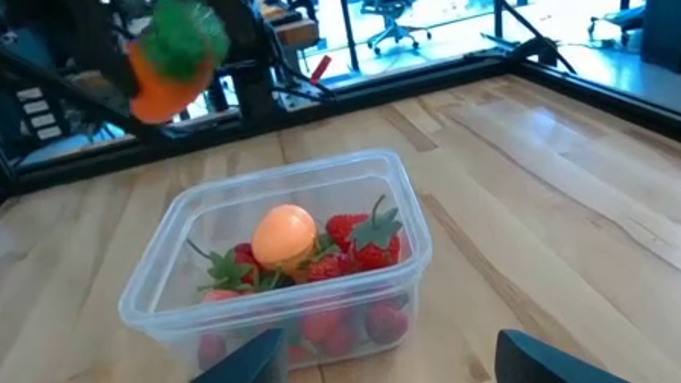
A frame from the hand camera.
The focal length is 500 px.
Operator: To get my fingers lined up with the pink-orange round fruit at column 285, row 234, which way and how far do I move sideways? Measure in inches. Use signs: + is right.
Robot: -2.2
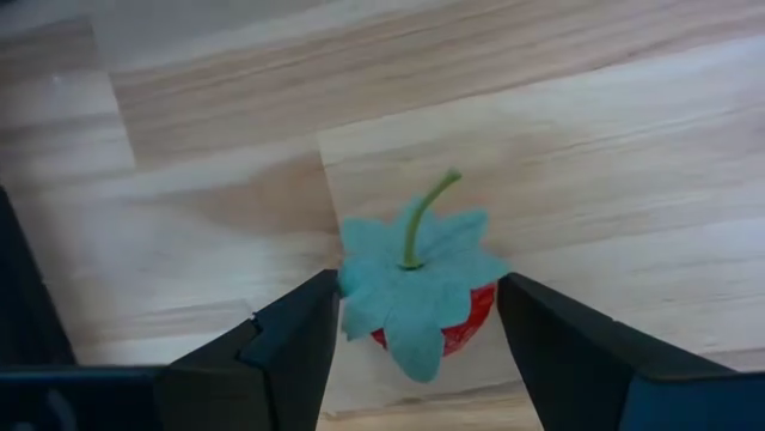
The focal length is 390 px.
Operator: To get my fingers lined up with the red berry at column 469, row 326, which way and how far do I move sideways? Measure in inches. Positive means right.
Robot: 0.5
